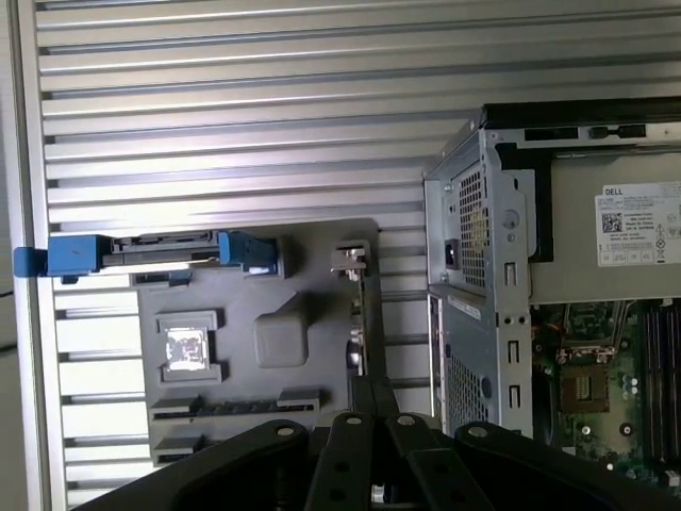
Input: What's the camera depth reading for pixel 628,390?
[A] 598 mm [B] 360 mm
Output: [B]
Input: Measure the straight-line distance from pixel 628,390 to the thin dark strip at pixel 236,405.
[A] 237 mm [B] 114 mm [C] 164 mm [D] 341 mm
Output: [D]
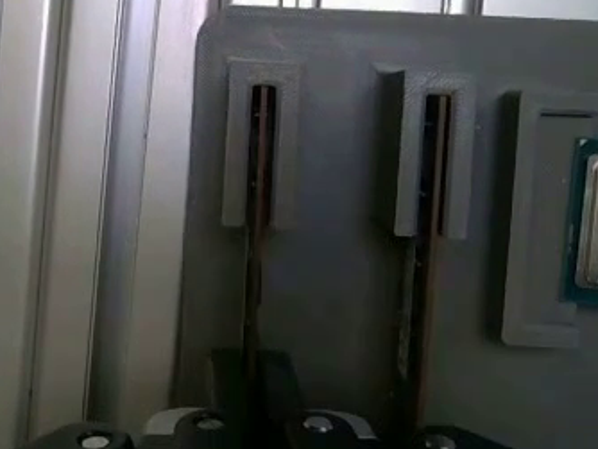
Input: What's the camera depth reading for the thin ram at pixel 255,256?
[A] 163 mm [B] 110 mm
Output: [A]
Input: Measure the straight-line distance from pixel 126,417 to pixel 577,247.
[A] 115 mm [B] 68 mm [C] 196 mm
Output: [A]
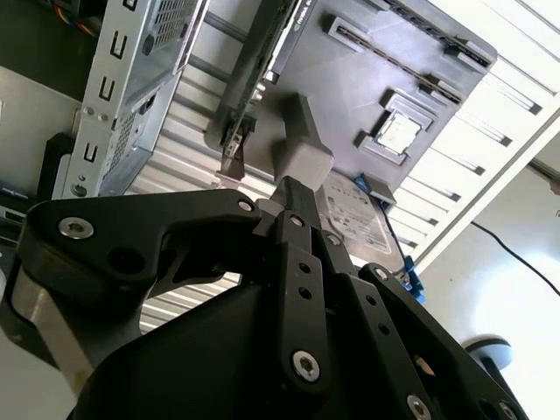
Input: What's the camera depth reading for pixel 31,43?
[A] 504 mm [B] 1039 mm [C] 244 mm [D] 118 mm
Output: [C]
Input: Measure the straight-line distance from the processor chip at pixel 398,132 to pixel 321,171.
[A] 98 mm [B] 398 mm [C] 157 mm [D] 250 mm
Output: [C]
